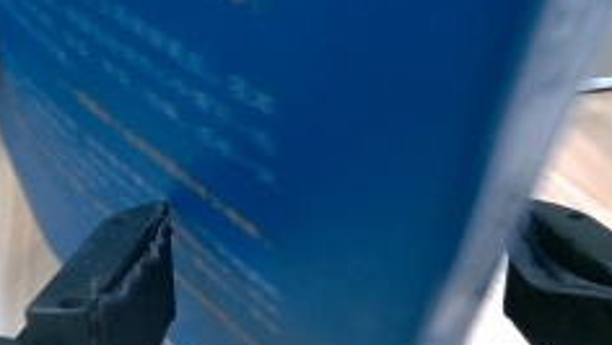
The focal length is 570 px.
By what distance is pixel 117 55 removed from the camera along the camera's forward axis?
10.4cm

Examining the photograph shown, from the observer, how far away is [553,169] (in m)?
0.29

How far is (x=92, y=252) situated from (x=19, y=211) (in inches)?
7.74

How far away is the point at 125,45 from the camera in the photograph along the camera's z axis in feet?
0.33

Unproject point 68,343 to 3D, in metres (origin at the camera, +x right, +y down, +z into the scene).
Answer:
(-0.027, 0.020, 0.064)

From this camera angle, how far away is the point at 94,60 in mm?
111

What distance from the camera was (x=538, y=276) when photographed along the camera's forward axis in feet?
0.27

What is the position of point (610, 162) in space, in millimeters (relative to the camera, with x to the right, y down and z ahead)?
(159, -5, 297)

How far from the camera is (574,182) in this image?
0.929 feet

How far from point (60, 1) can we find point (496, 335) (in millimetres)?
187

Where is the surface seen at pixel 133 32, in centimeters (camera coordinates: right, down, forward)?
(-2.9, -2.4, 9.6)

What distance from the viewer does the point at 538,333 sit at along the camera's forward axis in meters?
0.08

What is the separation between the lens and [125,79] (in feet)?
0.35

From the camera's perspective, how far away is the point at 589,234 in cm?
8.1

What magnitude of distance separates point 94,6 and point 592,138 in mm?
287
